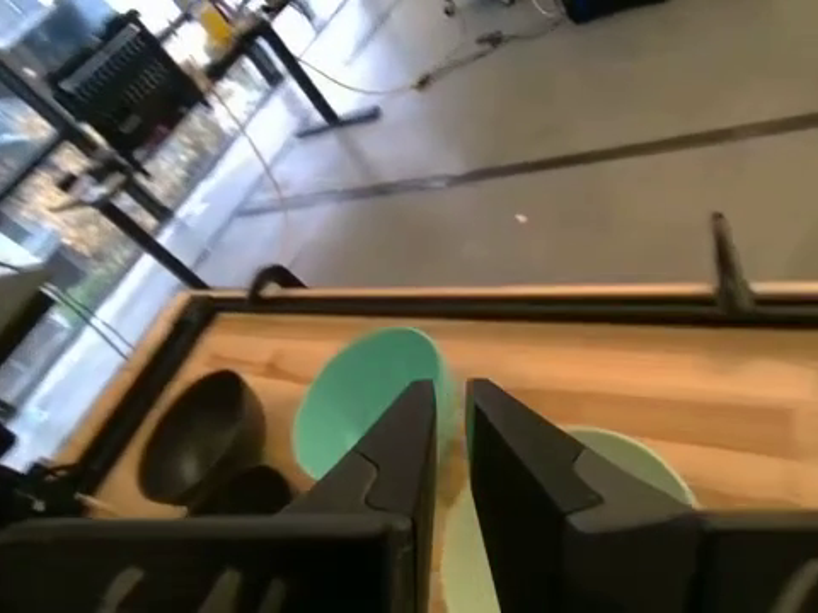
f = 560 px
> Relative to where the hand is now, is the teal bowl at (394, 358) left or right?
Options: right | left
left
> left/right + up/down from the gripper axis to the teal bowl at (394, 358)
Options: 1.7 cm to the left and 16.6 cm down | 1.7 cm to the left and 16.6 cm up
1.7 cm to the left and 16.6 cm down
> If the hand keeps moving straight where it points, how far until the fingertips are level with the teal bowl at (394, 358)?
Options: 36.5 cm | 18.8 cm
36.5 cm
